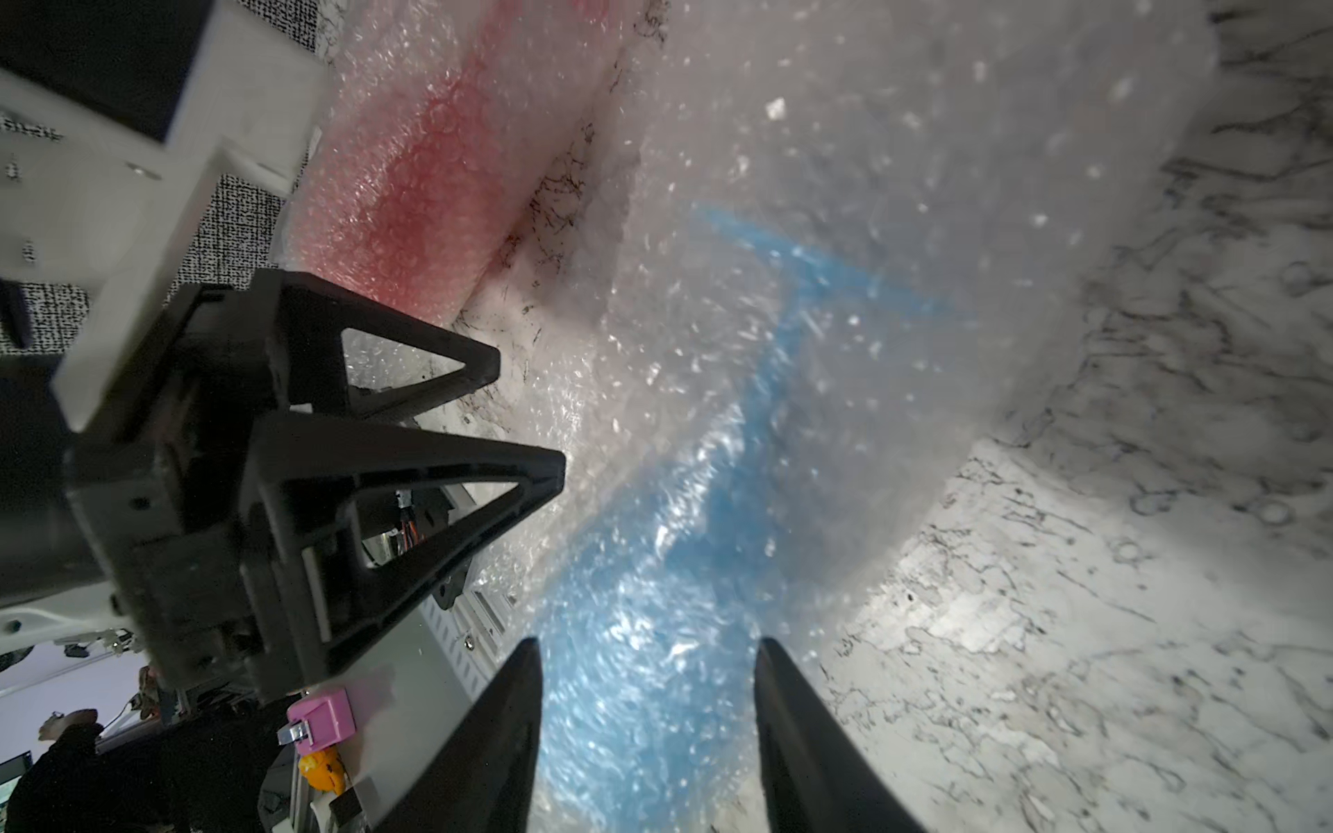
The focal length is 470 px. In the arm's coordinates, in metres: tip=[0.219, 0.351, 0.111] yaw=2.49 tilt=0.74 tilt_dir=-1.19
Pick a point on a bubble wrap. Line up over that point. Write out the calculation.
Bubble wrap: pixel (469, 85)
Where the gripper would land: (819, 526)
Gap right in the picture ≈ -0.124 m
Gap up in the picture ≈ 0.157 m
Picture right, in the arm's axes = (cos(yaw), sin(yaw)) = (cos(2.49), sin(2.49)) = (-0.795, 0.606)
Picture up, in the arm's axes = (-sin(yaw), cos(yaw)) = (-0.606, -0.795)
Move = gap right × picture right + gap up × picture up = -0.124 × (-0.795, 0.606) + 0.157 × (-0.606, -0.795) = (0.003, -0.200) m
Target = tip + move = (0.219, 0.351) + (0.003, -0.200) = (0.222, 0.151) m
Length of the move = √(0.003² + (-0.200)²) = 0.200 m
Lined up before moving (within 0.02 m)? 0.200 ≥ 0.02, so no
